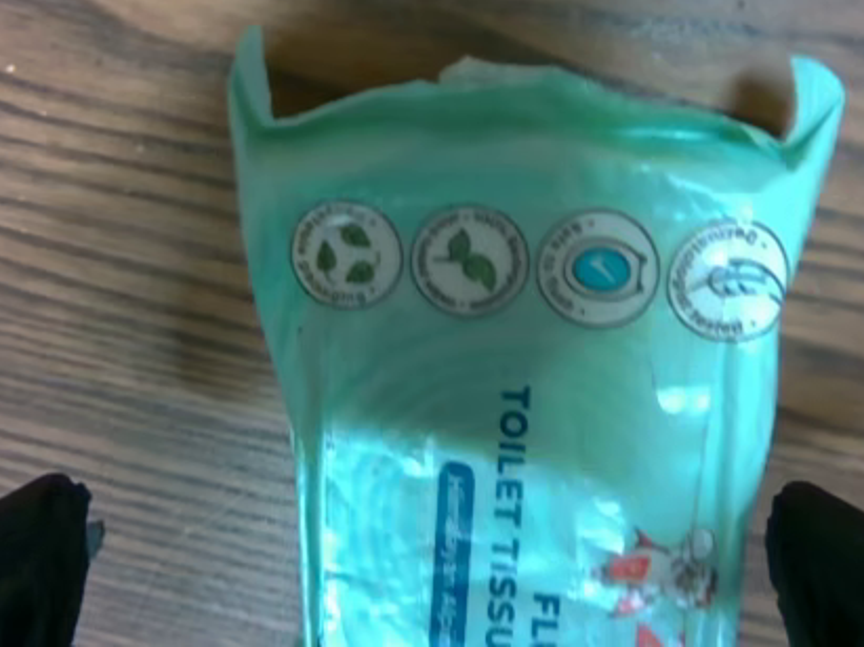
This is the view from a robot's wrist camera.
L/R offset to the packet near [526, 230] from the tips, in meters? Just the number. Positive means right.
0.010
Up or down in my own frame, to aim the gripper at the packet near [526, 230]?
up
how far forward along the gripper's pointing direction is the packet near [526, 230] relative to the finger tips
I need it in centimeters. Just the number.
0.6
